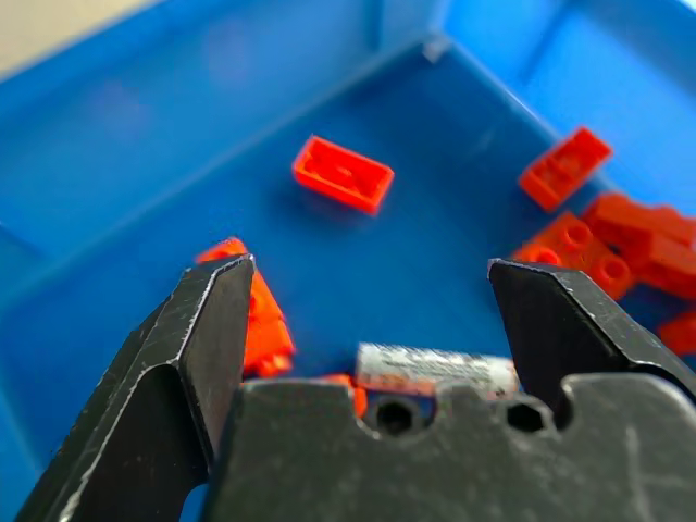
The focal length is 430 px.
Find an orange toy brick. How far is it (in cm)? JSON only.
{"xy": [559, 173], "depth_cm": 17.0}
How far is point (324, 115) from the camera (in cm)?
19.2
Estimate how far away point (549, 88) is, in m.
0.19
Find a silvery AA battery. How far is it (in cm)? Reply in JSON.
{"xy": [387, 367], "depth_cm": 14.0}
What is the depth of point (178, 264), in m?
0.17
